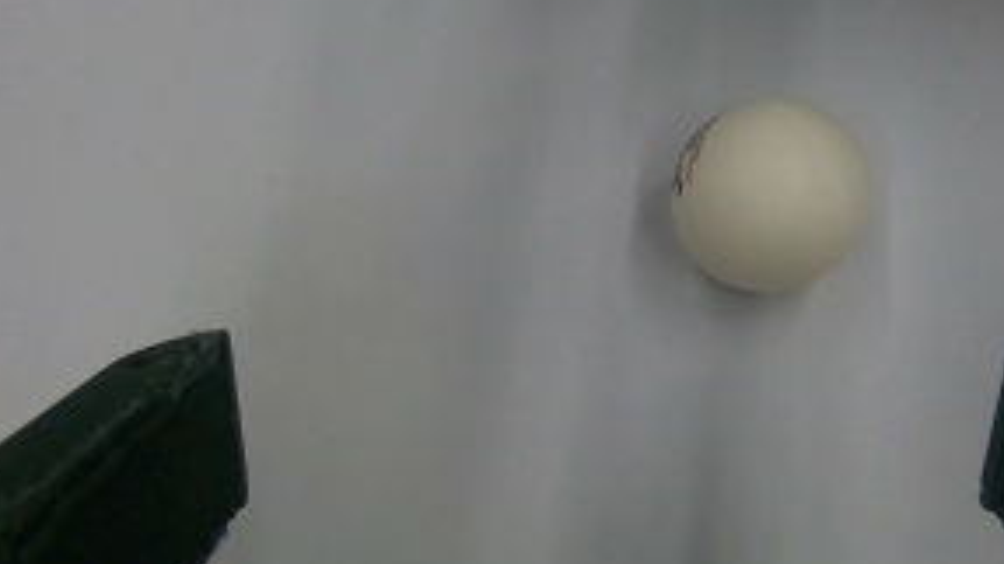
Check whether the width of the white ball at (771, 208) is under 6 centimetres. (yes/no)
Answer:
yes
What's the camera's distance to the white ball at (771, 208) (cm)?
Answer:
14.4 centimetres
